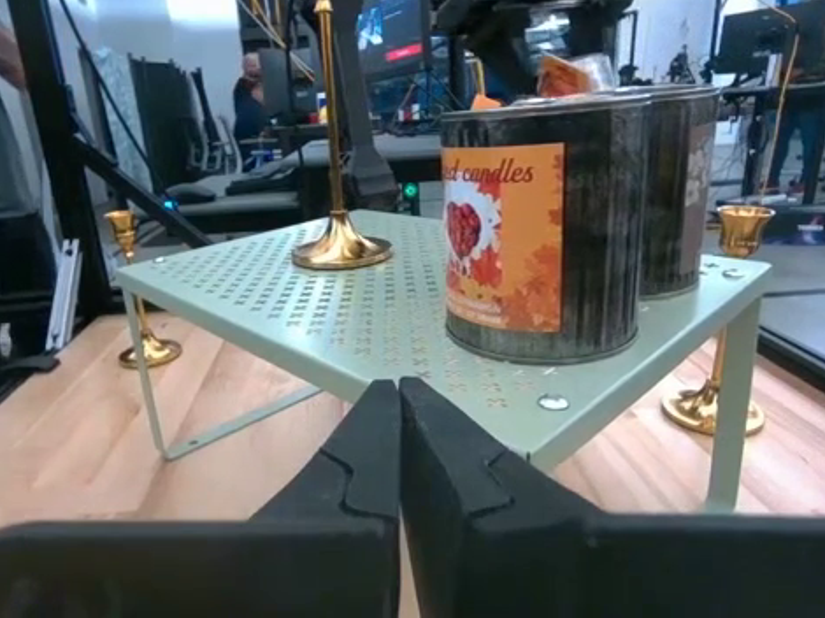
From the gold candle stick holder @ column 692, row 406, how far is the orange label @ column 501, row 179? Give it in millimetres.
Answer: 347 millimetres
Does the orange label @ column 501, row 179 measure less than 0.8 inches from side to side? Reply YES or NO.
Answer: NO
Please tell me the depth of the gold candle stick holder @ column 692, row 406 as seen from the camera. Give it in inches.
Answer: 17 inches
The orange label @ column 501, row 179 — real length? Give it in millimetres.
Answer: 63 millimetres
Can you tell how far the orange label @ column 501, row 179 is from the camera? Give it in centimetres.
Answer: 19 centimetres
